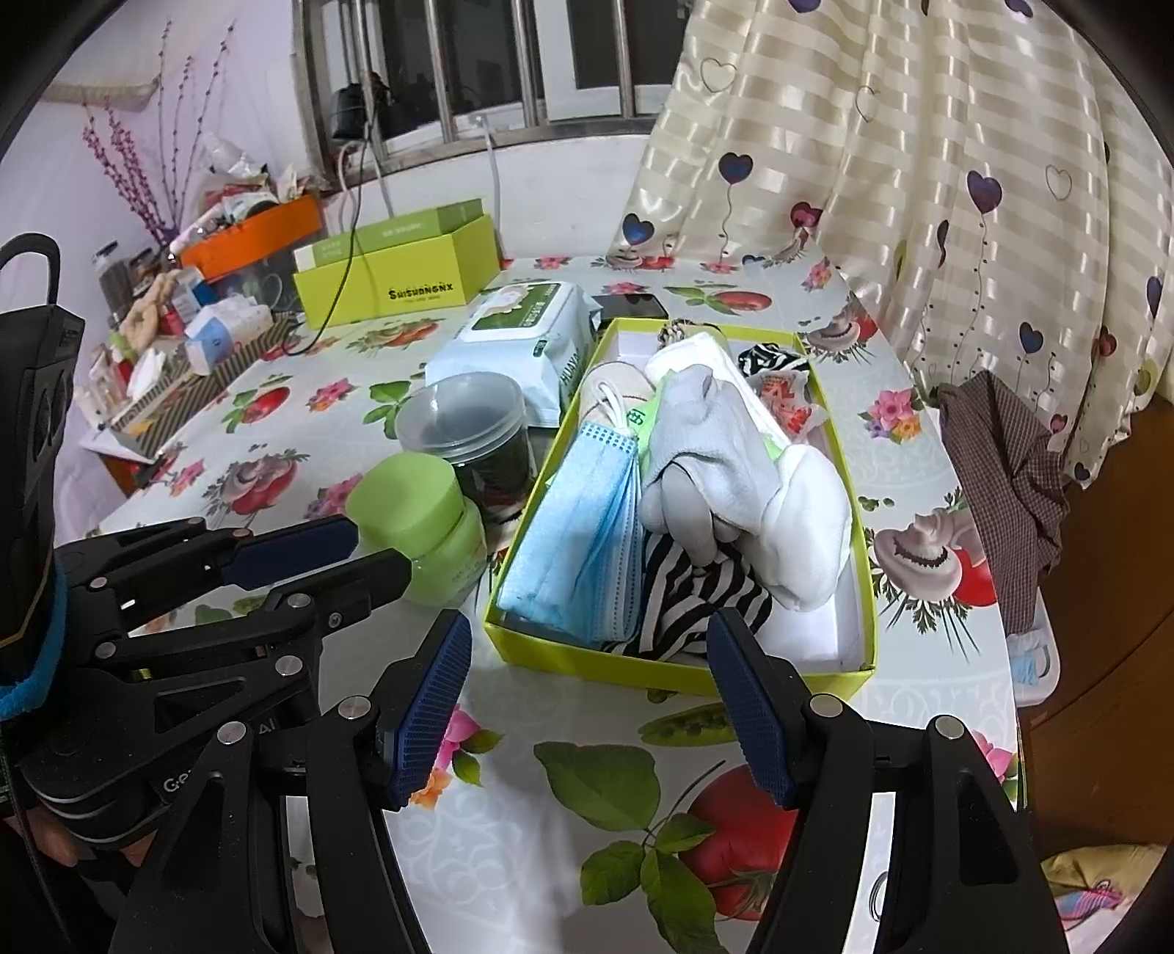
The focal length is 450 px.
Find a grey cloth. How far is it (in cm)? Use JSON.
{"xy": [711, 481], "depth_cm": 16.0}
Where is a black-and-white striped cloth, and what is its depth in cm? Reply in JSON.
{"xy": [682, 594], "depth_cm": 16.8}
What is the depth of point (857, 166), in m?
0.370
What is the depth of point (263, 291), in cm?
58.0
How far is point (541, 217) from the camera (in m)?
0.580
